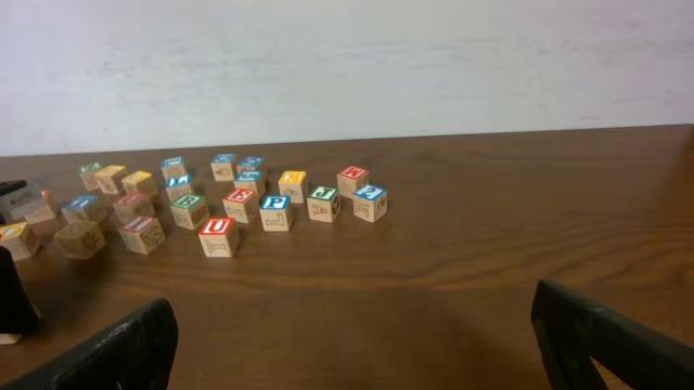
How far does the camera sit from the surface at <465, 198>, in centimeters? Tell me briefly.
The surface at <465, 198> lies at roughly 44.0 centimeters from the camera.
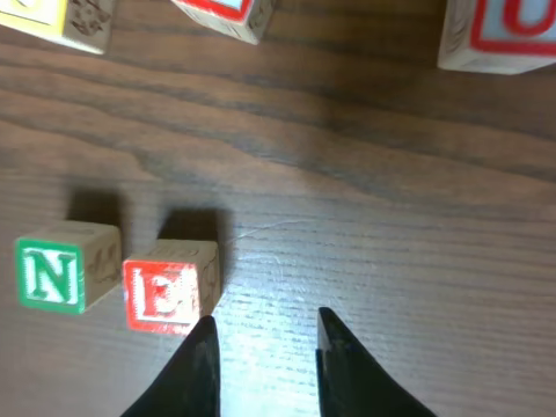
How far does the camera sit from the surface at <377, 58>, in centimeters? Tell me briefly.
The surface at <377, 58> lies at roughly 14.6 centimeters from the camera.
